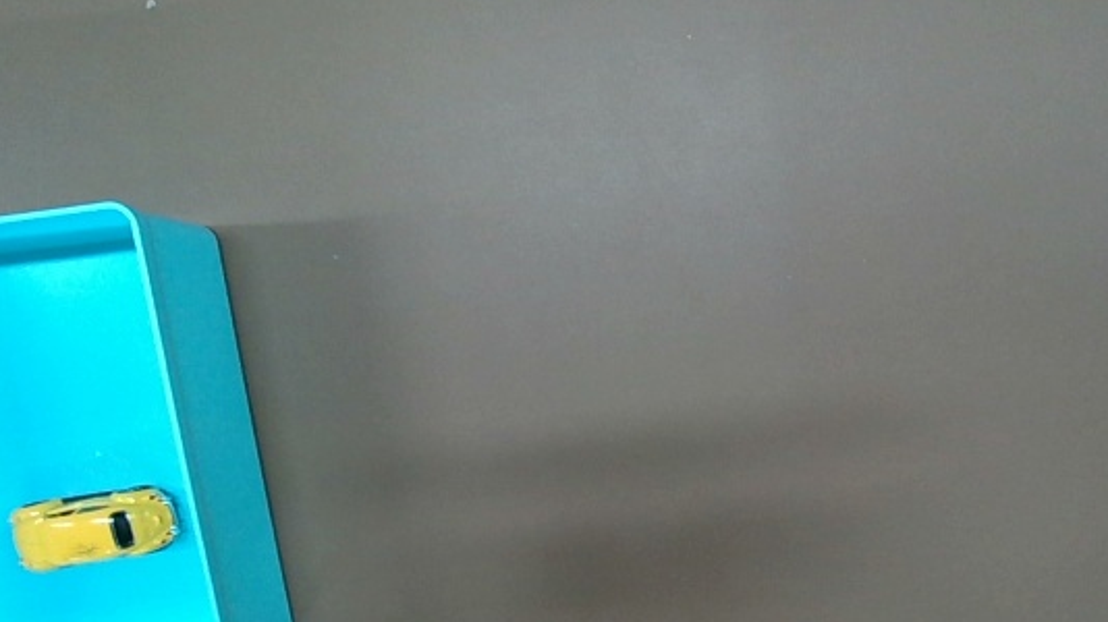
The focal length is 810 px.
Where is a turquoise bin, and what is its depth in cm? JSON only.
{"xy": [212, 463], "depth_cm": 49.6}
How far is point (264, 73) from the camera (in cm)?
53.3
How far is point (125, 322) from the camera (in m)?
0.555
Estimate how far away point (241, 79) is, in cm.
53.3
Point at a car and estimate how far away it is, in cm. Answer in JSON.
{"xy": [94, 529], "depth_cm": 53.8}
